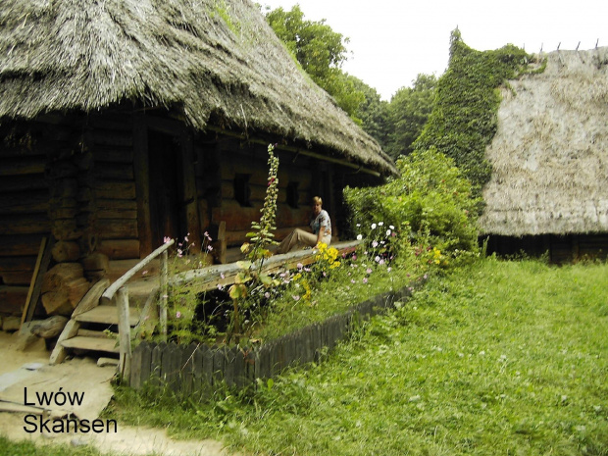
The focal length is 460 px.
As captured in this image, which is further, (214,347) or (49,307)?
(49,307)

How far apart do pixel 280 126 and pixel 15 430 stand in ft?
14.3

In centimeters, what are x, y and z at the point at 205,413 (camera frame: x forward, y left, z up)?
(358, 76, -143)

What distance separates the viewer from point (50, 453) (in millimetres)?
2971

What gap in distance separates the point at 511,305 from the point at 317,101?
5125mm

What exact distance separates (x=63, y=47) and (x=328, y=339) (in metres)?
4.01

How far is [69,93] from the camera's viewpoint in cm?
428

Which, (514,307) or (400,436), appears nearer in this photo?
(400,436)

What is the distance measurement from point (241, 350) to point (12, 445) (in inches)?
65.2

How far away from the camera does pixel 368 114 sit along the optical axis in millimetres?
32625

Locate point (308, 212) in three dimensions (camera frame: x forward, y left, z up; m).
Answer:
(9.83, -0.09, 0.33)

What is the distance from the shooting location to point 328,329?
4.84 meters

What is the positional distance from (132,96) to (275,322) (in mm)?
2661

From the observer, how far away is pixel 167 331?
15.1 ft

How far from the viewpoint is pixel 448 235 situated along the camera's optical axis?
9727mm

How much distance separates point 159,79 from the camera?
15.0ft

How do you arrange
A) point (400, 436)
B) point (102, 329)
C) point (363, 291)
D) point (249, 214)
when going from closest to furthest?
point (400, 436) < point (102, 329) < point (363, 291) < point (249, 214)

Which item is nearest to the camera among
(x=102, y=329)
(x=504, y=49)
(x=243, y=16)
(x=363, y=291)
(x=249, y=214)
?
(x=102, y=329)

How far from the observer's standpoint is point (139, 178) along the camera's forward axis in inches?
224

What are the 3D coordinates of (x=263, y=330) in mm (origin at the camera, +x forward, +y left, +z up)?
(4707, 413, -1044)

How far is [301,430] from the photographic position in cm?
333

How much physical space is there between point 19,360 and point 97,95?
9.03 ft

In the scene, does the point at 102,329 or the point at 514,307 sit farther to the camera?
the point at 514,307
